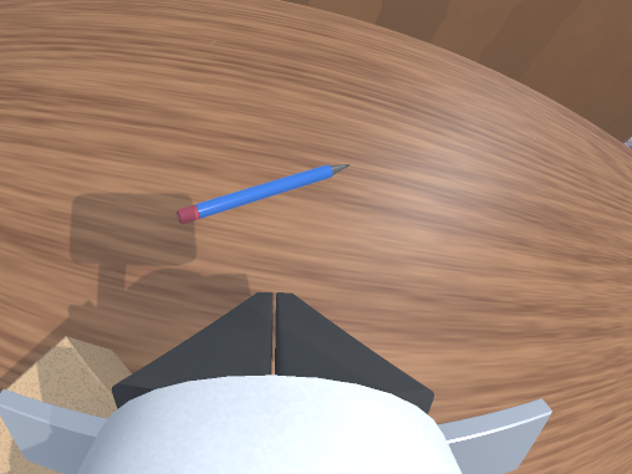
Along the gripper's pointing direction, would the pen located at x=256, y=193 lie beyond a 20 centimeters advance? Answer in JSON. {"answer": false}
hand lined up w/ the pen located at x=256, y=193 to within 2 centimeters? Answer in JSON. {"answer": false}
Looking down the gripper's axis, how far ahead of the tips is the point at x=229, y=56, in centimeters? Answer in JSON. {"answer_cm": 17}
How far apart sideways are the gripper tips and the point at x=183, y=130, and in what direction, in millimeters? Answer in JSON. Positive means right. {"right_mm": -63}
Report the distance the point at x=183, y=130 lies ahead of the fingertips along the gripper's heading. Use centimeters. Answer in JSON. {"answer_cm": 11}
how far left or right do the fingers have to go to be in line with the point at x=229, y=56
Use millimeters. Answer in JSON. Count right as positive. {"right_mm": -39}
